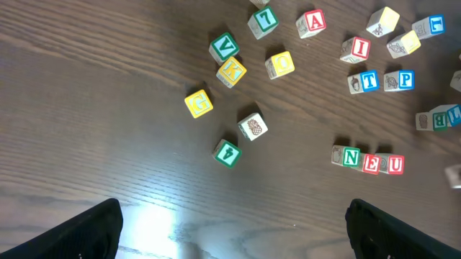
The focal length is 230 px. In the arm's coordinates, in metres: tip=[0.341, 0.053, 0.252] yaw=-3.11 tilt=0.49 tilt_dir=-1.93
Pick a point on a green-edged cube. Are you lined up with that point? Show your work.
Green-edged cube: pixel (226, 153)
Going straight down, the gripper lands at: (196, 151)
Gap right in the image ≈ 0.040 m
Gap up in the image ≈ 0.000 m
Image right, in the arm's axes = (cos(yaw), sin(yaw)) = (cos(-3.11), sin(-3.11)) = (-1.000, -0.032)
Image up, in the arm's axes = (-sin(yaw), cos(yaw)) = (0.032, -1.000)
Move = gap right * image right + gap up * image up = 0.040 * (-1.000, -0.032) + 0.000 * (0.032, -1.000) = (-0.040, -0.001) m
Target = tip + move = (0.341, 0.053) + (-0.040, -0.001) = (0.301, 0.052) m
Length of the move = sqrt((-0.040)^2 + (-0.001)^2) = 0.040 m
Lined up (within 0.02 m)? 0.040 >= 0.02, so no
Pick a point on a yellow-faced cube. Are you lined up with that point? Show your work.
Yellow-faced cube: pixel (199, 104)
Going straight down, the gripper lands at: (196, 151)
Gap right in the image ≈ 0.002 m
Gap up in the image ≈ 0.067 m
Image right, in the arm's axes = (cos(yaw), sin(yaw)) = (cos(-3.11), sin(-3.11)) = (-1.000, -0.032)
Image up, in the arm's axes = (-sin(yaw), cos(yaw)) = (0.032, -1.000)
Move = gap right * image right + gap up * image up = 0.002 * (-1.000, -0.032) + 0.067 * (0.032, -1.000) = (0.000, -0.067) m
Target = tip + move = (0.341, 0.053) + (0.000, -0.067) = (0.341, -0.014) m
Length of the move = sqrt(0.000^2 + (-0.067)^2) = 0.067 m
Lined up (within 0.02 m)? 0.067 >= 0.02, so no
